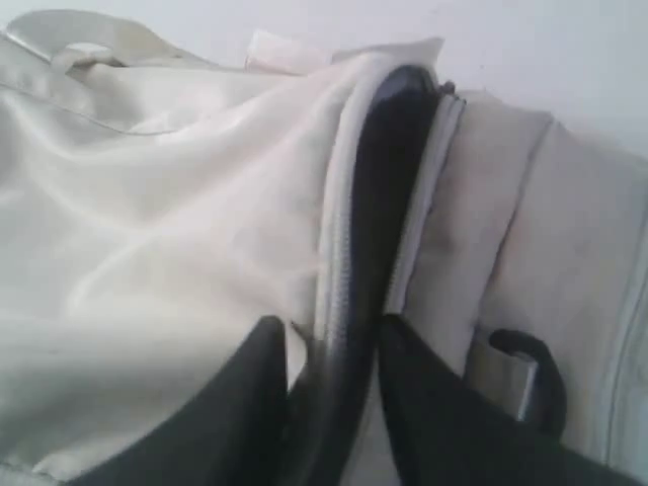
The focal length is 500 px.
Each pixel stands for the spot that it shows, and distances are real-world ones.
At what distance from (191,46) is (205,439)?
0.504 m

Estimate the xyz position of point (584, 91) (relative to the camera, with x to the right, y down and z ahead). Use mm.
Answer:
(212, -105, 408)

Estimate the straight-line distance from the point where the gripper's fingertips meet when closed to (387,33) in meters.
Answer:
0.420

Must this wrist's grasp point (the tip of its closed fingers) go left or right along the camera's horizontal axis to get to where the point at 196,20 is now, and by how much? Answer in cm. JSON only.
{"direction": "left", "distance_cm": 13.4}

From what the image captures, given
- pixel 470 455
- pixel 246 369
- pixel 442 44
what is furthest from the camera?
pixel 442 44

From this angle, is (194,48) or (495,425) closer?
(495,425)

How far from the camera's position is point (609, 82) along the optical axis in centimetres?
40.8

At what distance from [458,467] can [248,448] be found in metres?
0.031

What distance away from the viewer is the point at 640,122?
0.387 metres

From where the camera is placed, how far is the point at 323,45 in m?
0.485

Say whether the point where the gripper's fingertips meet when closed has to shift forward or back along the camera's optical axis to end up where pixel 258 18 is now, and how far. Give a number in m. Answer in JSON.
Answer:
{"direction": "forward", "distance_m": 0.397}

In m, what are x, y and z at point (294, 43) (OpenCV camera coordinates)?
(-0.028, -0.173, 0.486)

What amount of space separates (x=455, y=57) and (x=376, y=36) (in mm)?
79

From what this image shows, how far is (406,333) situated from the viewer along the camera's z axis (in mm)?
104

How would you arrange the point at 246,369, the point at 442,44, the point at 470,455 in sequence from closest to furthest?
1. the point at 470,455
2. the point at 246,369
3. the point at 442,44

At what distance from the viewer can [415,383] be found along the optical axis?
0.086 m

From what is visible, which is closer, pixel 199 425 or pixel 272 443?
pixel 199 425

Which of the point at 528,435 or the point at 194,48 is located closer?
the point at 528,435

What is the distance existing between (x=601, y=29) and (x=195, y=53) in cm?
37.4

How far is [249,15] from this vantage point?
521mm

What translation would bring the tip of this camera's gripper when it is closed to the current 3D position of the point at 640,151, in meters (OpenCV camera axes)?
(0.236, -0.086, 0.257)

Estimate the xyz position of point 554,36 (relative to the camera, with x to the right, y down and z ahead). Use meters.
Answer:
(0.201, -0.161, 0.438)

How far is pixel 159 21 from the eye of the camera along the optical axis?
0.539 m

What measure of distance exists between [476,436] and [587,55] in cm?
44.1

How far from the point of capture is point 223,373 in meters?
0.091

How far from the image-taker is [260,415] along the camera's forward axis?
0.087 metres

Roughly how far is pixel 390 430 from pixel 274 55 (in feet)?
1.414
